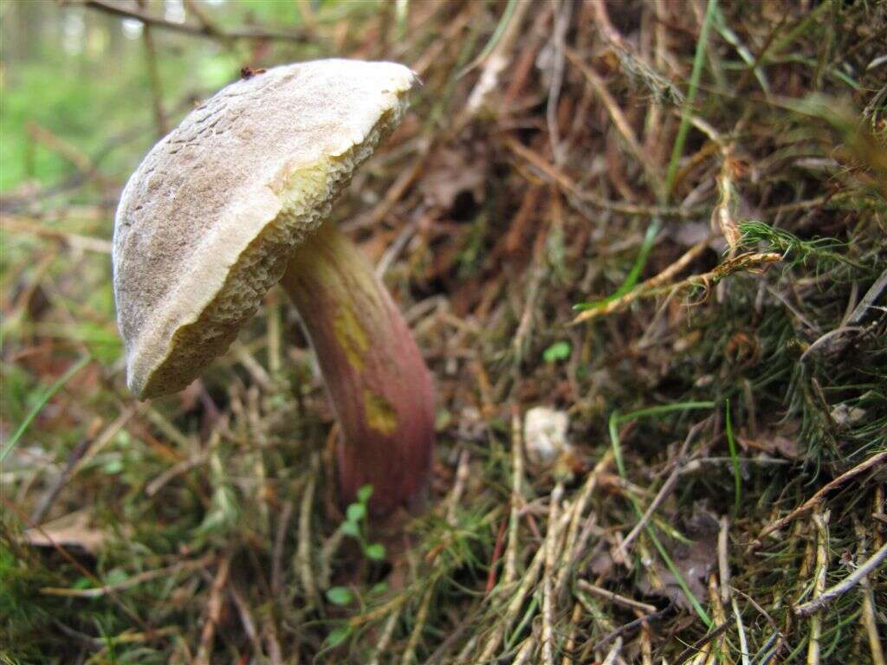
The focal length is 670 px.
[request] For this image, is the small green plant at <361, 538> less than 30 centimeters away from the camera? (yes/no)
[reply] yes
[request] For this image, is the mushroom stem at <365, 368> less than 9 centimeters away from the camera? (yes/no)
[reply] no
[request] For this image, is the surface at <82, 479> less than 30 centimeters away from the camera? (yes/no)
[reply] yes
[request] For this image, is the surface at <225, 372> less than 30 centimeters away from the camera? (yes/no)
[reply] yes
